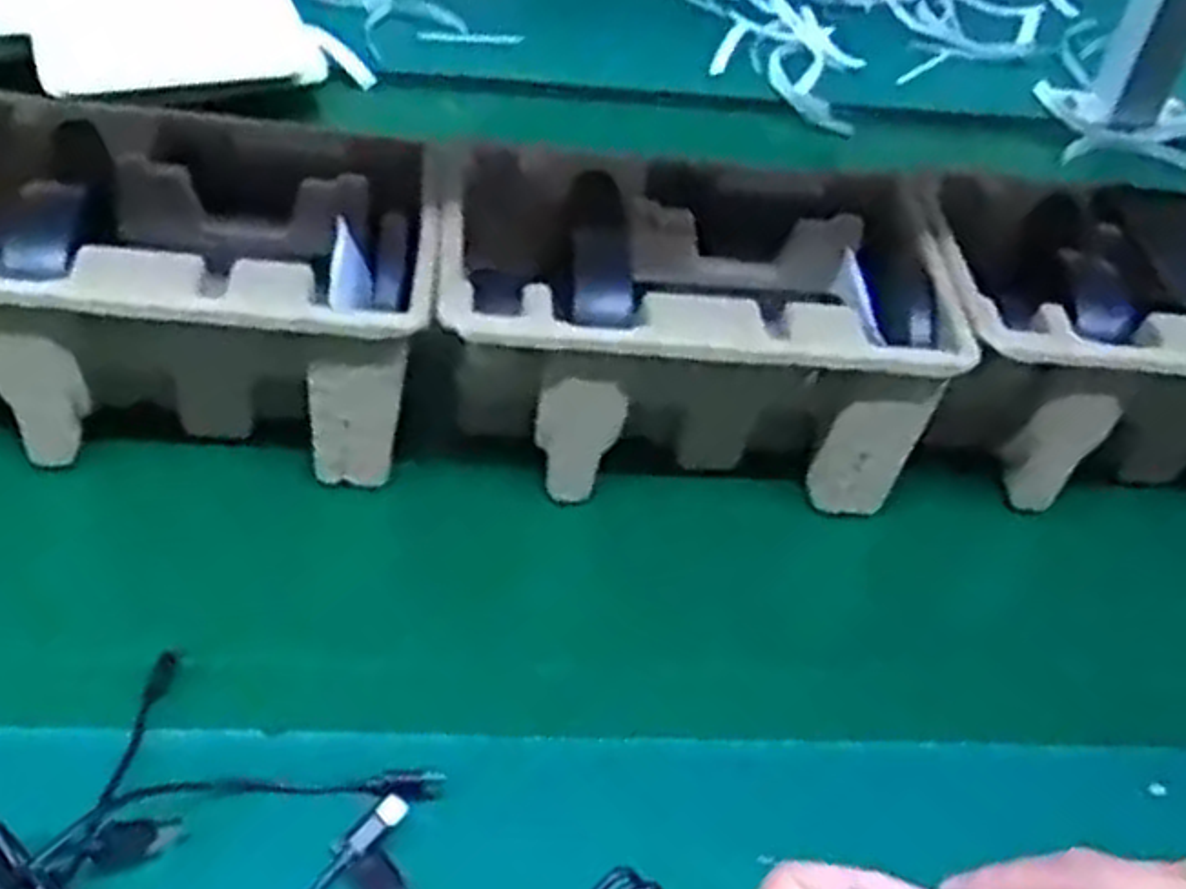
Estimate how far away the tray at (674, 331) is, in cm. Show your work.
Edge pixels: (434, 317), (979, 359)
True span ≈ 25.1 cm
Span in pixels = √((979 − 434)² + (359 − 317)²) = 547 px
Focal length ≈ 1330 px
Distance from the camera = focal length × true span ÷ span in pixels = 1330 × 25.1 ÷ 547 = 61.0 cm
